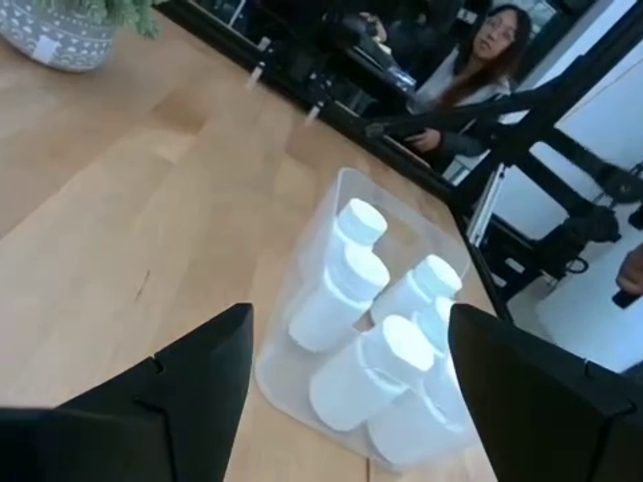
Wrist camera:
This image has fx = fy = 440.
1. Please report the distance between the lens and the table seen at (174, 174). (Unit: inches)
14 in.
2. Depth reading at pixel (113, 276) in inches?
10 in.
3. Given 1.9 in, is pixel (166, 380) nearer the camera than that? Yes or no?
No.
4. Estimate depth: pixel (414, 447). (Unit: inches)
10 in.
5. Which is nearest the camera out of pixel (470, 161) and pixel (43, 208)?
Pixel (43, 208).
6. Find the depth of pixel (178, 267). (Unit: inches)
11 in.
7. I'd like the distance from the camera to pixel (576, 245). (Unit: inches)
34 in.
